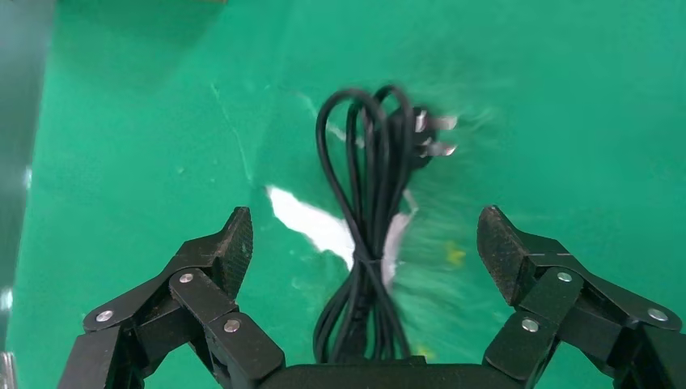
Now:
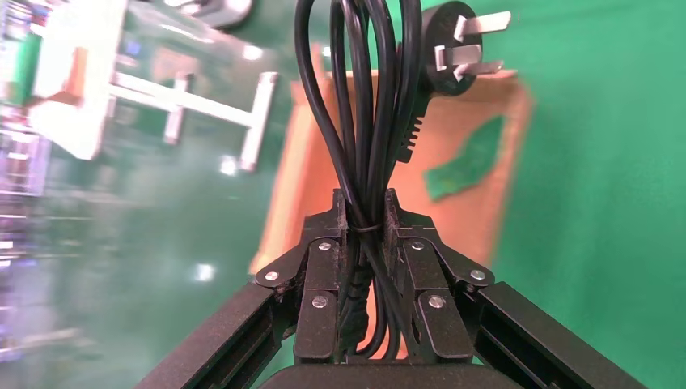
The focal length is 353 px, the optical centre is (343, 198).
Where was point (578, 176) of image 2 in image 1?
out of view
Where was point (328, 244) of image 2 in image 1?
on the gripper
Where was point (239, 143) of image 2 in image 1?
out of view
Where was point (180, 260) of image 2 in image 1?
out of view
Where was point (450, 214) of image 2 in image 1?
out of view
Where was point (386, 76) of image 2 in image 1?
moved
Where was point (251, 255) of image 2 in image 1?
out of view
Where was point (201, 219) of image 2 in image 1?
out of view
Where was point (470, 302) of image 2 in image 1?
on the gripper
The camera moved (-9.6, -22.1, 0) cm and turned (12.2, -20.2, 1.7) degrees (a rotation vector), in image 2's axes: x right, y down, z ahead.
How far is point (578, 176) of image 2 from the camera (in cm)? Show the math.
Same point in image 1: out of view, so can't triangulate
Depth ≈ 24.3 cm
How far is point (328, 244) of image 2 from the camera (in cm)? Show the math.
Same point in image 1: it moves with the camera, so can't triangulate
Depth ≈ 12.1 cm
